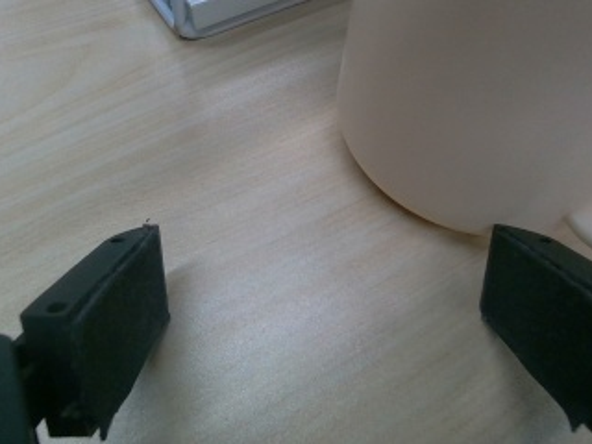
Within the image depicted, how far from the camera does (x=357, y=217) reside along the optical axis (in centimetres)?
11.6

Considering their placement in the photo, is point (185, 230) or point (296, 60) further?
point (296, 60)

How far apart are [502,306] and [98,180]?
112 mm

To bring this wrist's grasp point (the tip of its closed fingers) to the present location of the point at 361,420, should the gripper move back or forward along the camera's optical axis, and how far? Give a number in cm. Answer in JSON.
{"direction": "back", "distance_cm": 2.3}

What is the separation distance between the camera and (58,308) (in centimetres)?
5.9

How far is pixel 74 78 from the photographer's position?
139 mm

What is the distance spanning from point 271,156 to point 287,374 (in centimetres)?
6.5

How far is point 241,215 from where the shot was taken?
0.12 m

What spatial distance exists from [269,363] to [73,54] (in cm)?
13.2

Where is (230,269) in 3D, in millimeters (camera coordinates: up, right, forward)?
(-13, -18, 107)

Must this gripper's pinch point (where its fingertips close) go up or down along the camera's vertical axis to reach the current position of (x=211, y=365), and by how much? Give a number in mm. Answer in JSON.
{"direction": "down", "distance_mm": 27}

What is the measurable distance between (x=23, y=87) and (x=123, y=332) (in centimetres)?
11.4

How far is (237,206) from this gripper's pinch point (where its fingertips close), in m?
0.03

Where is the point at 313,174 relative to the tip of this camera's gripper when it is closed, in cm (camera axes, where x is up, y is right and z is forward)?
(2.2, -0.1, 0.9)

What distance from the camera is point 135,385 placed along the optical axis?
9.3cm

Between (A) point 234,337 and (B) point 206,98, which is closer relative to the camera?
(A) point 234,337

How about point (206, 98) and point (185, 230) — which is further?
point (206, 98)

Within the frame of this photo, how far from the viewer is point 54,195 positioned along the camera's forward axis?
0.12 m

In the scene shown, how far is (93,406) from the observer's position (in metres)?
0.06

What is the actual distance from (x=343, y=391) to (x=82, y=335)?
0.195ft

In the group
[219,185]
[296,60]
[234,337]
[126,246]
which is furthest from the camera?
[296,60]

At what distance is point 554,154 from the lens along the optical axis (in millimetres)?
83

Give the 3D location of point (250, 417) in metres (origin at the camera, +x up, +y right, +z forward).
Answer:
(-0.044, -0.010, 0.090)

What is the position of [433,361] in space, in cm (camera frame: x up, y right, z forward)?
(-3.4, 3.3, 9.7)

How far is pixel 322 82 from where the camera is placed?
0.14 meters

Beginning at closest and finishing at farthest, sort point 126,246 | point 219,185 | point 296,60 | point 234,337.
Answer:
1. point 126,246
2. point 234,337
3. point 219,185
4. point 296,60

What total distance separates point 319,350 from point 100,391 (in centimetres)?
5.1
